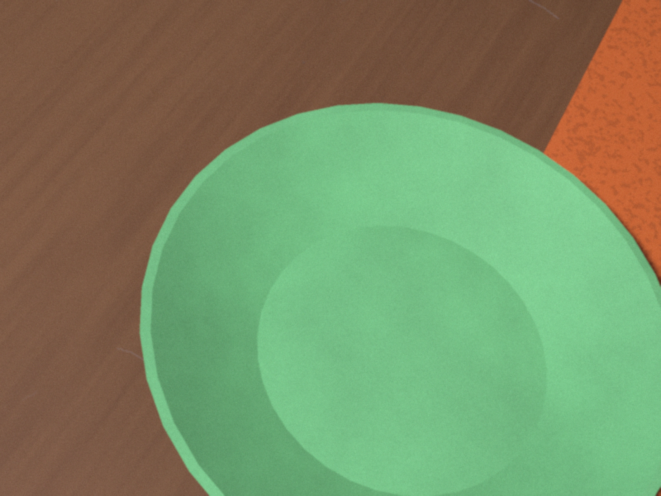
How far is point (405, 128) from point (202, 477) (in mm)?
141

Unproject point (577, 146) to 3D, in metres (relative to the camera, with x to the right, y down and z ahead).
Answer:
(0.092, -0.038, 0.403)

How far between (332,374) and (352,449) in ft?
0.080

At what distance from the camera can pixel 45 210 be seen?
1.145 feet

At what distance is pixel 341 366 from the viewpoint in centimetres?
33.4

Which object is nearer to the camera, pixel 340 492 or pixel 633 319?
pixel 340 492

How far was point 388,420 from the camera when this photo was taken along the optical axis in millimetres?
327

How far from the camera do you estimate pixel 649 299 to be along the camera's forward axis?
1.133ft

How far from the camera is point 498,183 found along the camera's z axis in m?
0.367

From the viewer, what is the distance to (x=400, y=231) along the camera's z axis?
0.364 m

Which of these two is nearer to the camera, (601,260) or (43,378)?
(43,378)

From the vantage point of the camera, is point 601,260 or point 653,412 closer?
point 653,412

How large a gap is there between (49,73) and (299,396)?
0.481ft

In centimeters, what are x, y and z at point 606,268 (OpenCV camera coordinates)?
(9.0, 0.7, 35.4)

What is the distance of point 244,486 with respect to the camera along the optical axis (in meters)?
0.293

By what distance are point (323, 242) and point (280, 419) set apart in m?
0.064

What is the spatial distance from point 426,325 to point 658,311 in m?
0.073

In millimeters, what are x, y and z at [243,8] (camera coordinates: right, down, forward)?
(-33, -90, 410)

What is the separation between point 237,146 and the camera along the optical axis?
0.345 metres

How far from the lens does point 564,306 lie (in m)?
0.355

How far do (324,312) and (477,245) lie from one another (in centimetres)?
6.0
